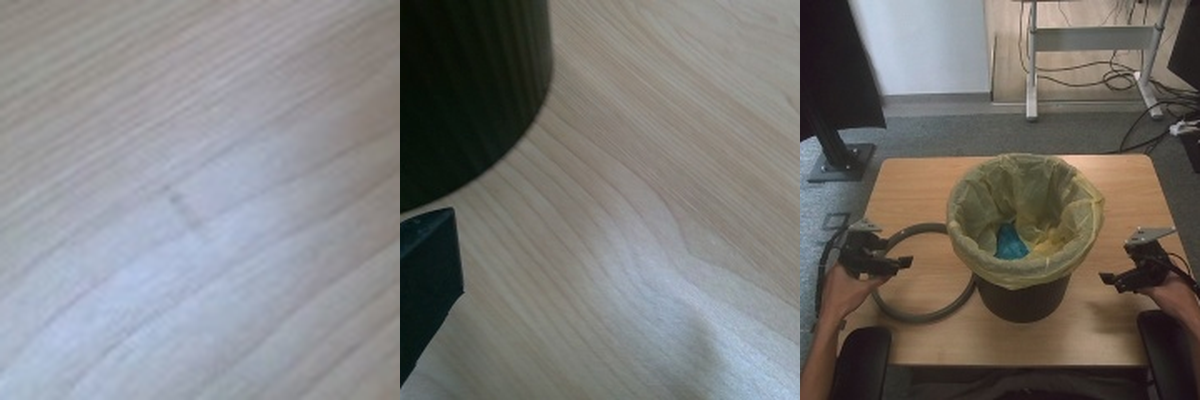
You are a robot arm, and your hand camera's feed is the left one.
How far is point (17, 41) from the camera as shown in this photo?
22.1 cm

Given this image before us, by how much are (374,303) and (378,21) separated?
0.267 feet

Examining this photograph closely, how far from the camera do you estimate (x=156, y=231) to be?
20.4 centimetres

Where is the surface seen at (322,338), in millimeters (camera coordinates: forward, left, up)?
(198, -28, -32)

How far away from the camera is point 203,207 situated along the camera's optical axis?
20.8 centimetres

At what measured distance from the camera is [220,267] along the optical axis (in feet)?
0.66

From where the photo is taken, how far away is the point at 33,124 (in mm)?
212

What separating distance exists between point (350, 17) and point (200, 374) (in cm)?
10.8

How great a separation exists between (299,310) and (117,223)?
47mm

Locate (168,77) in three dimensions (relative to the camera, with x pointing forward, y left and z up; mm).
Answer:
(222, 8, 32)

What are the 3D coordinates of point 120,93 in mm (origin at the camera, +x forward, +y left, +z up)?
(219, 20, 27)

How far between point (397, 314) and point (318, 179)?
0.126 ft

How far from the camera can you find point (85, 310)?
0.638 ft

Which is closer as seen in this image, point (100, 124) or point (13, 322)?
point (13, 322)

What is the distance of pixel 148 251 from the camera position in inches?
7.95

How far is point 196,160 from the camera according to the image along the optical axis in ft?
0.70

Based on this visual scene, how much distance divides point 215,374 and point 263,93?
0.07 m

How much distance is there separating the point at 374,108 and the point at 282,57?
0.03 meters

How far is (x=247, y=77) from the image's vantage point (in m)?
0.23
